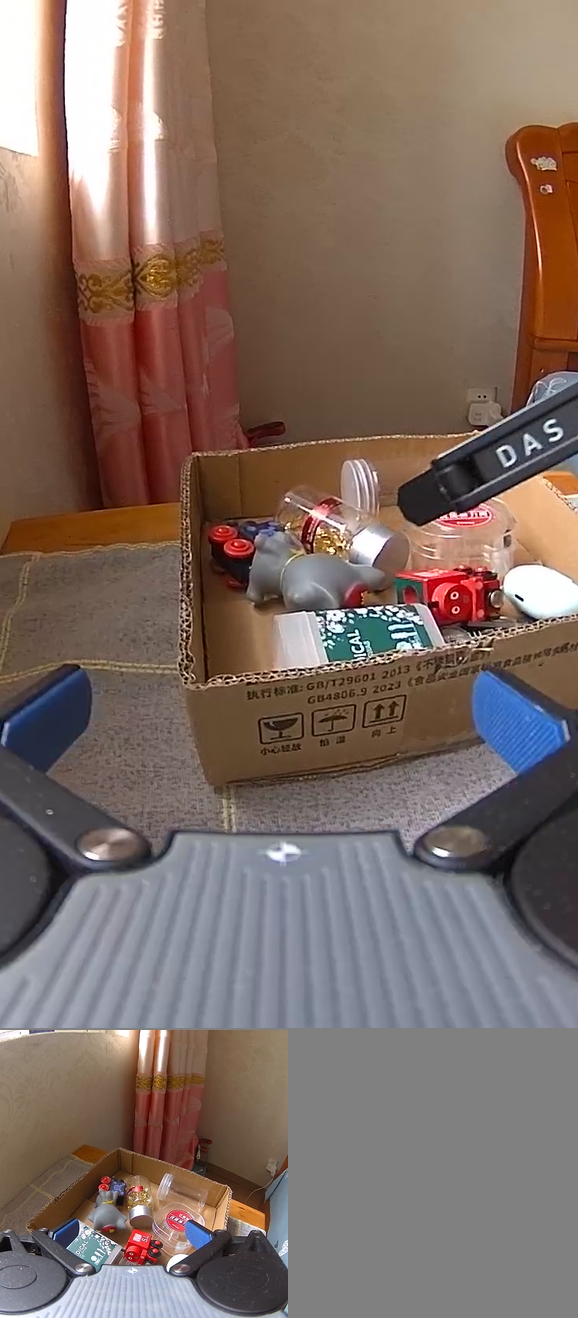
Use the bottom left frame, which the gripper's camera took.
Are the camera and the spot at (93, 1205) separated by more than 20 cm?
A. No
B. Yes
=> B.
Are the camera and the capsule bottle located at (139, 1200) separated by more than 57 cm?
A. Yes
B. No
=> B.
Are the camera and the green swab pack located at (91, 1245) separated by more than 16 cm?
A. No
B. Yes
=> B.
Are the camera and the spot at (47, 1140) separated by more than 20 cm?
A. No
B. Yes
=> B.
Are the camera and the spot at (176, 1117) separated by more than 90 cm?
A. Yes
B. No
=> B.
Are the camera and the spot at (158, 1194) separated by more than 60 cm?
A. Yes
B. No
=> B.
